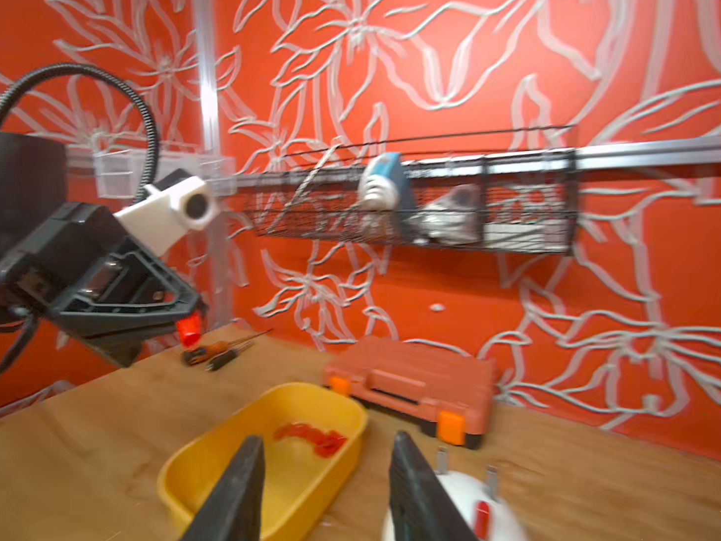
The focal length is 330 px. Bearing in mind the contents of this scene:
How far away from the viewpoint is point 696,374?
1.842ft

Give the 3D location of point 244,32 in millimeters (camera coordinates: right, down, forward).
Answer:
(-298, -566, 809)

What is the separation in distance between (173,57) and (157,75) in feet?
0.229

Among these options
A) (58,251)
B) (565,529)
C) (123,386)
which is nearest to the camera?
(58,251)

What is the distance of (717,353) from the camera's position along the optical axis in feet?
1.802

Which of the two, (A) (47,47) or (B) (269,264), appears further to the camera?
(B) (269,264)

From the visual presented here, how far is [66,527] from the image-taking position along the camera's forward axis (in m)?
0.353

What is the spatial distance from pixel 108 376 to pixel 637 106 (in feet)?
3.453

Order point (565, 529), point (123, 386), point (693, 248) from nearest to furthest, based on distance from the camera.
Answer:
point (565, 529)
point (693, 248)
point (123, 386)

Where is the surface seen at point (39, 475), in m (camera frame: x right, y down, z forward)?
(-0.437, 0.261, 0.416)

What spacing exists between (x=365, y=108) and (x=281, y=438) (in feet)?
2.000

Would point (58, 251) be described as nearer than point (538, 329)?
Yes

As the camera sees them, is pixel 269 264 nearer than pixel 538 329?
No

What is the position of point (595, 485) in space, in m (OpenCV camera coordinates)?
(0.294, 0.254, 0.461)

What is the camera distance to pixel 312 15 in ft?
2.367

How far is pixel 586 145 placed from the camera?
1.867ft

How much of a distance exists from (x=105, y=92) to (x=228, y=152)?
29.8 cm

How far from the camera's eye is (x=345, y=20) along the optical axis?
2.267 feet

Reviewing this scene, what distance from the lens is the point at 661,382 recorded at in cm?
57.8

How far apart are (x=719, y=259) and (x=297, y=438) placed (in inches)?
26.20

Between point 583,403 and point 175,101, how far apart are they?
1.080 meters

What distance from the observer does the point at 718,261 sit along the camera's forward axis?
0.536 metres

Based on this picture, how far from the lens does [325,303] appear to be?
2.730 feet
